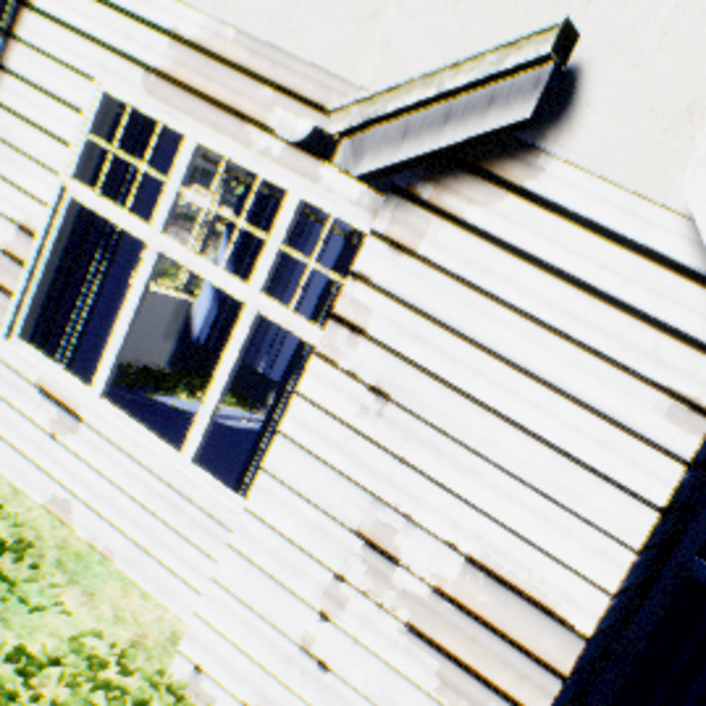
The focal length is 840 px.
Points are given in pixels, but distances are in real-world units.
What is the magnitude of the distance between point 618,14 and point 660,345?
151cm

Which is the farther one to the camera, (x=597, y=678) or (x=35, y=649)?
(x=35, y=649)

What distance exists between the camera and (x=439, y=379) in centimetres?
417

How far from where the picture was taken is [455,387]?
4.12 metres

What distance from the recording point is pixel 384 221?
4470 mm

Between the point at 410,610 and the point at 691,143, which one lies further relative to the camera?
the point at 410,610

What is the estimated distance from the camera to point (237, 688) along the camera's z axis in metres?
4.61

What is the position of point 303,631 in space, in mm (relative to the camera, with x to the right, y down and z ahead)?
(-251, 1479, 4424)

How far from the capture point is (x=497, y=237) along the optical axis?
161 inches

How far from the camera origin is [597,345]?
12.3ft

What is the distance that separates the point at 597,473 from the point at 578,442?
0.17 m

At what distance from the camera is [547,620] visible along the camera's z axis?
3.68 metres

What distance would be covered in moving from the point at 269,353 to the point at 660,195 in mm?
7771

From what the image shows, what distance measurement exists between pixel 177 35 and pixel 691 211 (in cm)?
399

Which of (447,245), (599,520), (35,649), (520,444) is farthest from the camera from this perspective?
(35,649)

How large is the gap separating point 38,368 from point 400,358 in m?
3.36

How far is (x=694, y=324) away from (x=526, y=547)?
1.27m

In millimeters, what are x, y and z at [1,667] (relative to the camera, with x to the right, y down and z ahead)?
(-1720, 1611, 4488)

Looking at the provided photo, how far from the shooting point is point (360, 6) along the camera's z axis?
5.49m

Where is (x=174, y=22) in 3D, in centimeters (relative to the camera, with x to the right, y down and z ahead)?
(-106, -208, 631)

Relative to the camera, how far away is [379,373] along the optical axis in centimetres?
437

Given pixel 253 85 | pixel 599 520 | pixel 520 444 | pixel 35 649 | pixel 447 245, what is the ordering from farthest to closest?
1. pixel 253 85
2. pixel 35 649
3. pixel 447 245
4. pixel 520 444
5. pixel 599 520

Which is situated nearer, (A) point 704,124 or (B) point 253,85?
(A) point 704,124
